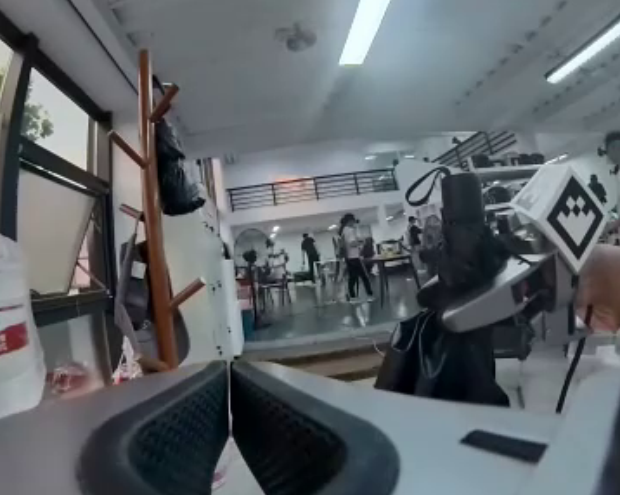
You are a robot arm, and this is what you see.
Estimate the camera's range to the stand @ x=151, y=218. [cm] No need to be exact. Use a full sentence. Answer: In this image, the depth of the stand @ x=151, y=218 is roughly 42 cm.
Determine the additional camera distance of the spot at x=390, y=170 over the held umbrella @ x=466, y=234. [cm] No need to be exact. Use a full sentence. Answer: The camera's distance to the spot at x=390, y=170 is greater than its distance to the held umbrella @ x=466, y=234 by 451 cm.
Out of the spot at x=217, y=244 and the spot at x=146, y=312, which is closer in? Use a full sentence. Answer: In the depth comparison of the spot at x=217, y=244 and the spot at x=146, y=312, the closer one is the spot at x=146, y=312.
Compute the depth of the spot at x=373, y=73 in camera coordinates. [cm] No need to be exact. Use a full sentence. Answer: Relative to the camera, the spot at x=373, y=73 sits at a depth of 244 cm.
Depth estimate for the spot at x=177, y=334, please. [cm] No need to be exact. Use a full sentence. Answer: In camera coordinates, the spot at x=177, y=334 has a depth of 44 cm.
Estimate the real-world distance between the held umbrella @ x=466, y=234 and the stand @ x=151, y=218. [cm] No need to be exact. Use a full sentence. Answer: The straight-line distance between the held umbrella @ x=466, y=234 and the stand @ x=151, y=218 is 47 cm.
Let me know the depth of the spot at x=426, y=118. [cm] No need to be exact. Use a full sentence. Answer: The spot at x=426, y=118 appears at a camera distance of 336 cm.
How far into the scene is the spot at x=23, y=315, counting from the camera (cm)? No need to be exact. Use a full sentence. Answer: The distance from the camera to the spot at x=23, y=315 comes out to 34 cm.
